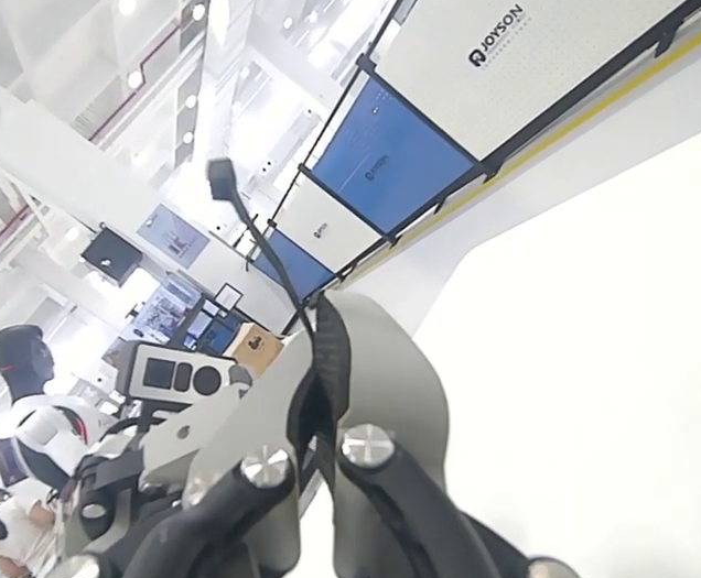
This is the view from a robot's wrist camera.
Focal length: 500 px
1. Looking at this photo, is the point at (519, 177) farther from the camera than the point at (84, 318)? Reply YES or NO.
NO
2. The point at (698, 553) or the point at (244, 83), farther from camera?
the point at (244, 83)
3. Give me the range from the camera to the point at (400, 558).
0.08 meters
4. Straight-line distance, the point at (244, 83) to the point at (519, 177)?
4.53 meters
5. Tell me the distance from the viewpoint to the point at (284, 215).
4.88 meters
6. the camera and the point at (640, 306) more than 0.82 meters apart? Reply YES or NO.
NO
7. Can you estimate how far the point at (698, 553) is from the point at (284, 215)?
4.80 meters
